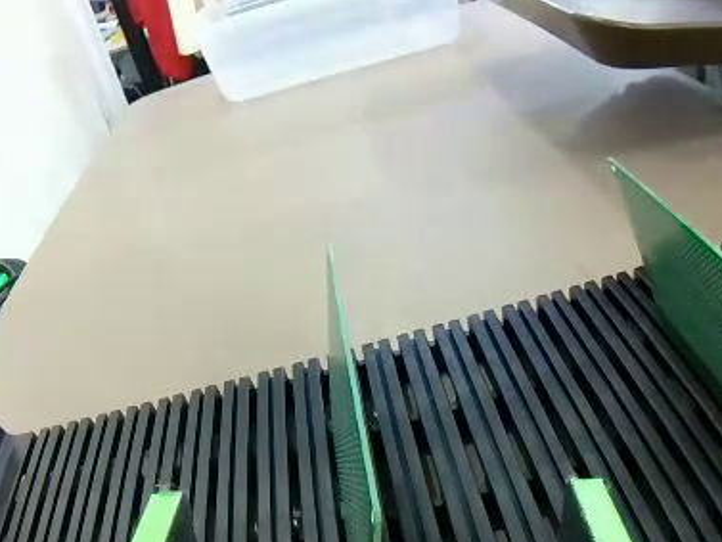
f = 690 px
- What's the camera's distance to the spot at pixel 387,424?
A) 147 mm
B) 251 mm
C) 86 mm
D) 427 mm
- B
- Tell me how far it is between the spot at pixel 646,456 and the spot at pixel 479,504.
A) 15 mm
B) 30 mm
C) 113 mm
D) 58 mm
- D
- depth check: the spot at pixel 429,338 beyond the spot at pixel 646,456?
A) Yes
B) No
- A
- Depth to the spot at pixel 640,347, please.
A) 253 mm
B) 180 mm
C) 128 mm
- A
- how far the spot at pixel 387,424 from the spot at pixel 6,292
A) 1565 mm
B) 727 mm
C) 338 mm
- B
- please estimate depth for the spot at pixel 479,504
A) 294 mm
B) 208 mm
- B
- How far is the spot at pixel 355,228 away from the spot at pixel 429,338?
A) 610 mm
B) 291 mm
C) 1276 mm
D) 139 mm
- D
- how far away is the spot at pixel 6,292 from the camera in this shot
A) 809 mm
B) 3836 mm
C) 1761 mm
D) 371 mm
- A
